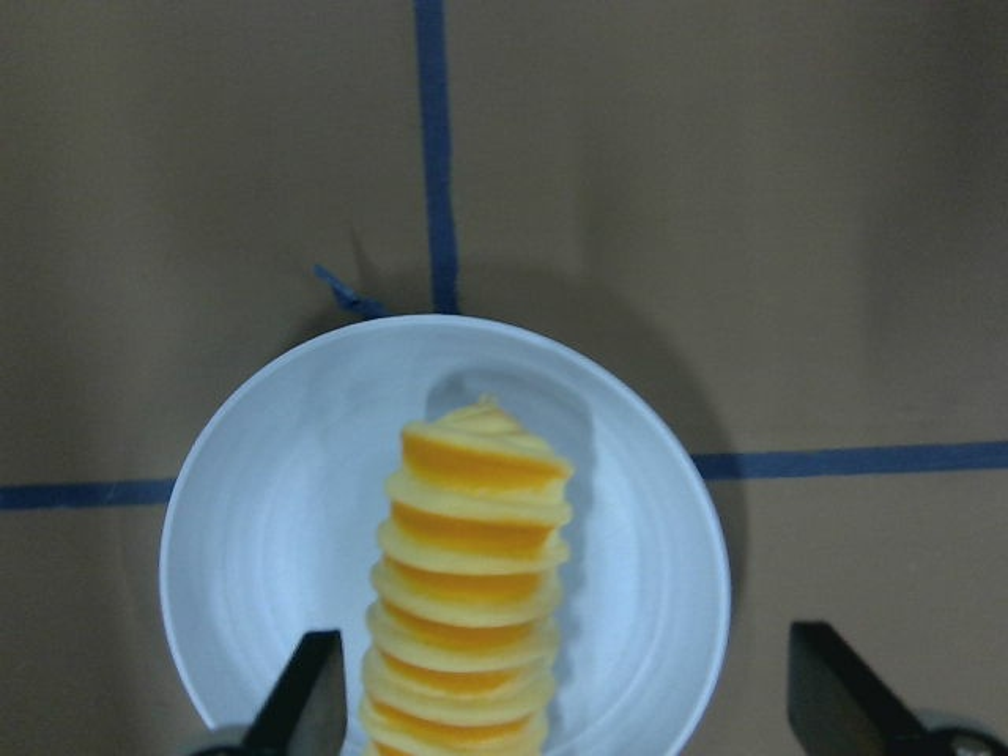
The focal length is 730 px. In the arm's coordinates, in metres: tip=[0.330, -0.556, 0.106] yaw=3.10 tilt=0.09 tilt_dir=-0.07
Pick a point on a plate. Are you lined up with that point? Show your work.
Plate: pixel (277, 504)
Where the gripper would land: (566, 529)
Error right in the picture ≈ -0.108 m
Error up in the picture ≈ 0.000 m
Picture right, in the arm's axes = (cos(yaw), sin(yaw)) = (cos(3.10), sin(3.10)) = (-0.999, 0.042)
Picture up, in the arm's axes = (-sin(yaw), cos(yaw)) = (-0.042, -0.999)
Move = error right · picture right + error up · picture up = -0.108 · (-0.999, 0.042) + 0.000 · (-0.042, -0.999) = (0.108, -0.005) m
Goal = tip + move = (0.330, -0.556) + (0.108, -0.005) = (0.438, -0.561) m
Distance to move = √(0.108² + (-0.005)²) = 0.108 m
Lined up (within 0.02 m)? 0.108 ≥ 0.02, so no
